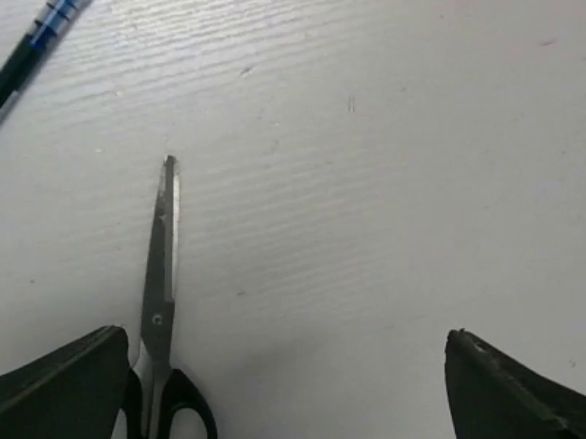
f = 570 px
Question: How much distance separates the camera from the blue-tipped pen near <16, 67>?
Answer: Close to 0.230 metres.

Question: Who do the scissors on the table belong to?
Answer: I can't tell from the photo.

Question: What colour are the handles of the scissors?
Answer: Black.

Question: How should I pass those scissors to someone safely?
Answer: Keep the blades closed and offer the handles first.

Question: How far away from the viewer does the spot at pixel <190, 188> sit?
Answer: Its depth is about 0.254 metres.

